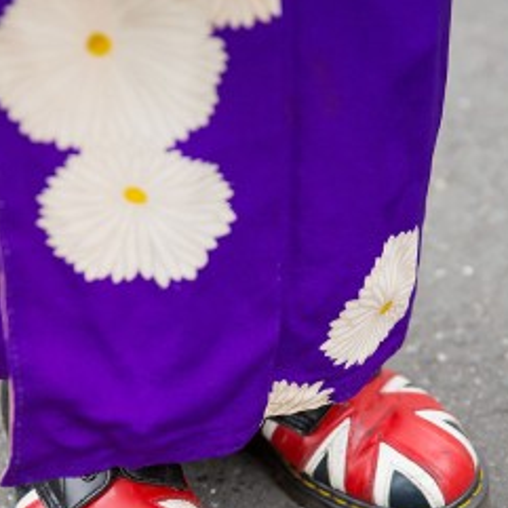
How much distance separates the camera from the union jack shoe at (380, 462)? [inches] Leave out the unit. 38.7
